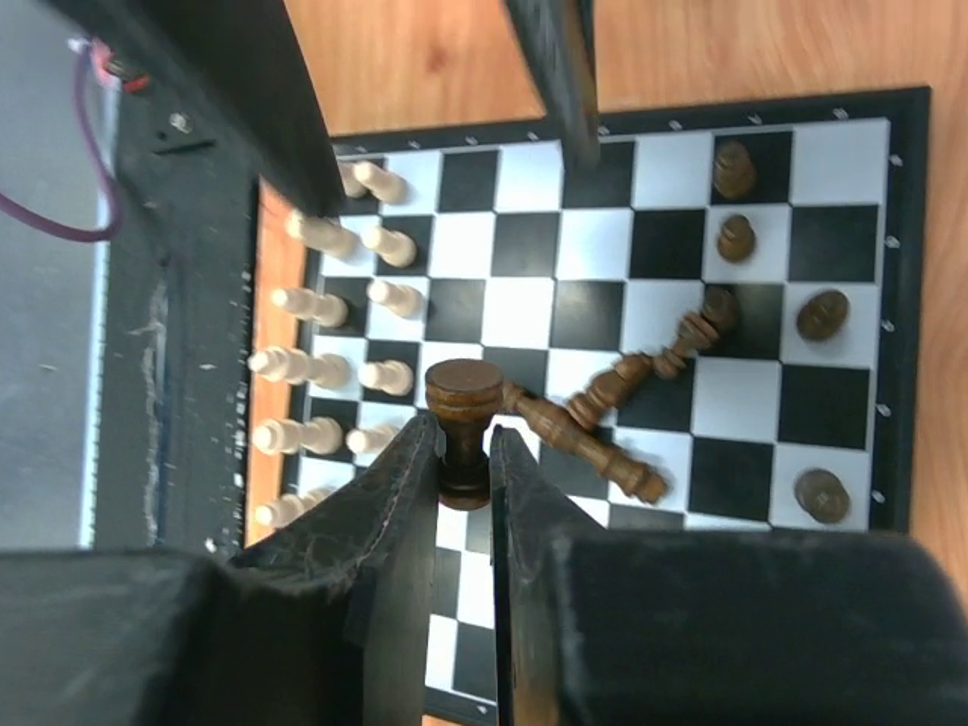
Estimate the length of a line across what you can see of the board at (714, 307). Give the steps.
Actual size ≈ 24.8 cm
Edge pixels: (350, 305), (919, 309)
Size in the image = √((919 − 350)² + (309 − 305)²) = 569 px
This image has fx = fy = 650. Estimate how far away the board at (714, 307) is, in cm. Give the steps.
Depth = focal length × actual size ÷ size in the image = 650 × 24.8 ÷ 569 = 28.3 cm
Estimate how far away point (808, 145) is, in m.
0.26
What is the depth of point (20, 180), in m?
0.47
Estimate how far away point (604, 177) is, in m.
0.29
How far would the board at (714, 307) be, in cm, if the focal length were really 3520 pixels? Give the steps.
Depth = focal length × actual size ÷ size in the image = 3520 × 24.8 ÷ 569 = 153.4 cm
